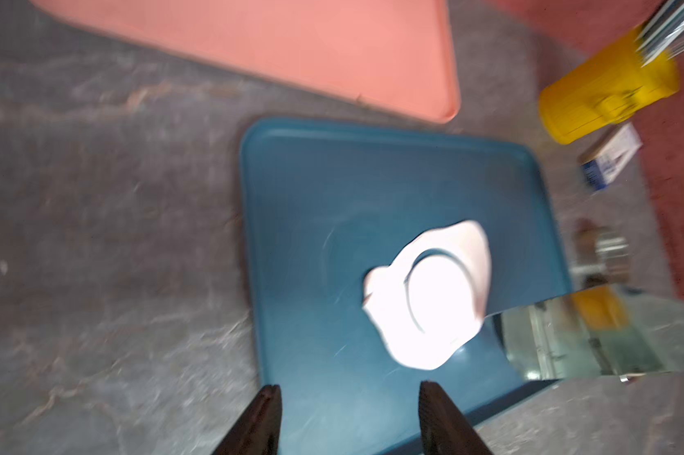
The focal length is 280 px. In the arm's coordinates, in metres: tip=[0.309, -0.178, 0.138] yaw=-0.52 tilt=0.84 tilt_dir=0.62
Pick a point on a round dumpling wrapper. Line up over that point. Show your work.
Round dumpling wrapper: pixel (436, 295)
Spot straight below the gripper: (280, 358)
Gap right in the picture ≈ 0.140 m
Gap up in the picture ≈ 0.047 m
Picture right, in the arm's axes = (cos(yaw), sin(yaw)) = (cos(-0.52), sin(-0.52)) = (0.868, -0.497)
Picture up, in the arm's axes = (-sin(yaw), cos(yaw)) = (0.497, 0.868)
Move = gap right × picture right + gap up × picture up = 0.140 × (0.868, -0.497) + 0.047 × (0.497, 0.868) = (0.145, -0.029) m
New position = tip + move = (0.309, -0.178) + (0.145, -0.029) = (0.454, -0.207) m
Length of the move = √(0.145² + (-0.029)²) = 0.148 m
Lined up already (within 0.02 m)? 0.148 ≥ 0.02, so no
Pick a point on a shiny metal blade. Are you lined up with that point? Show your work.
Shiny metal blade: pixel (598, 333)
Spot straight below the gripper: (280, 358)
Gap right in the picture ≈ 0.220 m
Gap up in the picture ≈ 0.016 m
Picture right, in the arm's axes = (cos(yaw), sin(yaw)) = (cos(-0.52), sin(-0.52)) = (0.868, -0.497)
Picture up, in the arm's axes = (-sin(yaw), cos(yaw)) = (0.497, 0.868)
Move = gap right × picture right + gap up × picture up = 0.220 × (0.868, -0.497) + 0.016 × (0.497, 0.868) = (0.199, -0.095) m
New position = tip + move = (0.309, -0.178) + (0.199, -0.095) = (0.508, -0.273) m
Length of the move = √(0.199² + (-0.095)²) = 0.221 m
Lined up (within 0.02 m)? 0.221 ≥ 0.02, so no
